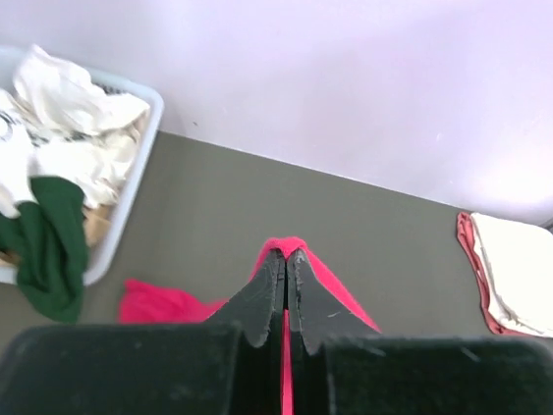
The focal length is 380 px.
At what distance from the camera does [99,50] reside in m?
0.59

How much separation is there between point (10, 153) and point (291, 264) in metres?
0.46

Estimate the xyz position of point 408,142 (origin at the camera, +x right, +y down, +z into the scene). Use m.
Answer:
(0.247, -0.122, 0.713)

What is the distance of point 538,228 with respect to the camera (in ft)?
2.79

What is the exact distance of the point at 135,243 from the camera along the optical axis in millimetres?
579

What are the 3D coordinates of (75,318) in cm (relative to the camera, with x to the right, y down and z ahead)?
(-20.1, 11.1, 38.4)

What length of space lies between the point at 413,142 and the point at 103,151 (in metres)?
0.53

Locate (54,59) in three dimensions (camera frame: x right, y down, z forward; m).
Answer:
(-0.321, -0.214, 0.557)

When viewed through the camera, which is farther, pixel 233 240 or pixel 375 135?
pixel 375 135

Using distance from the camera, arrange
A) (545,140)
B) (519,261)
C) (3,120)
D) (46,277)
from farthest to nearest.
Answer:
(519,261) → (545,140) → (3,120) → (46,277)

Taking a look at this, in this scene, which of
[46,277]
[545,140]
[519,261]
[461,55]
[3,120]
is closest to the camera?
[46,277]

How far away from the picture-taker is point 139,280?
55.1cm

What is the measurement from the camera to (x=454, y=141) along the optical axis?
705 mm

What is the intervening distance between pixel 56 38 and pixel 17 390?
0.68 meters

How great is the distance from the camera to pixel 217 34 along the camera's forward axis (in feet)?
1.82

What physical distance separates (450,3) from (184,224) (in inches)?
19.62

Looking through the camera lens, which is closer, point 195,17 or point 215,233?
point 195,17

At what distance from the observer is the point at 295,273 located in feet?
0.38

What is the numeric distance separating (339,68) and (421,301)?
17.08 inches

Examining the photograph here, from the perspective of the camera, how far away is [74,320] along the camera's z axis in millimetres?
383

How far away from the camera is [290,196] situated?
2.382ft

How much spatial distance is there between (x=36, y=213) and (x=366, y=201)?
0.58 m

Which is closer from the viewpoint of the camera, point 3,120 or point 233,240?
point 3,120
